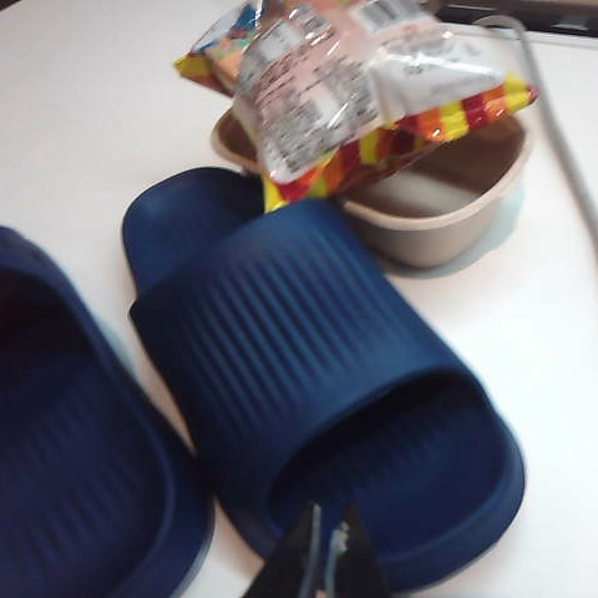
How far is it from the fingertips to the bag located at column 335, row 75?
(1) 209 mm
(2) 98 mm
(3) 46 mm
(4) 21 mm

1

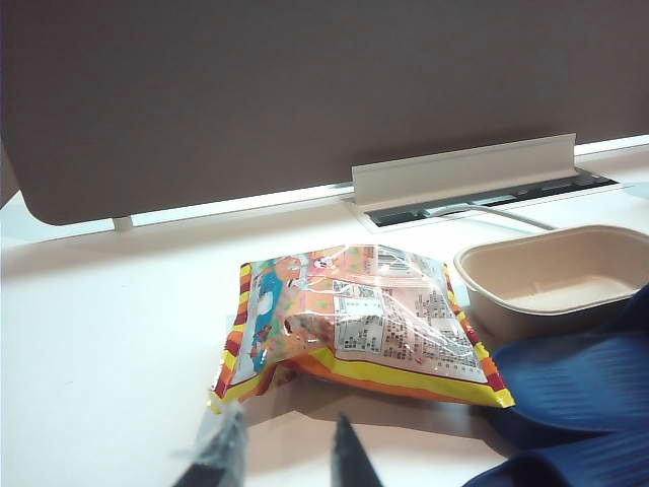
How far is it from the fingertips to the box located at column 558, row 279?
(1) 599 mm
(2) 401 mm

2

